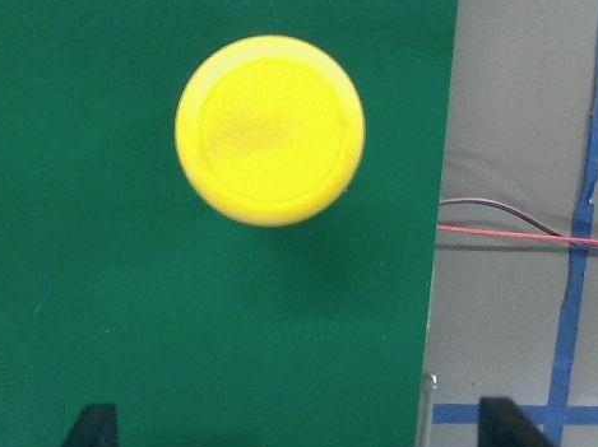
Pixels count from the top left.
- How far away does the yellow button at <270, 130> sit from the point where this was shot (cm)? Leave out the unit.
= 14.9
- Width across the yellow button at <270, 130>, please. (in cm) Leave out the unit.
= 4.9
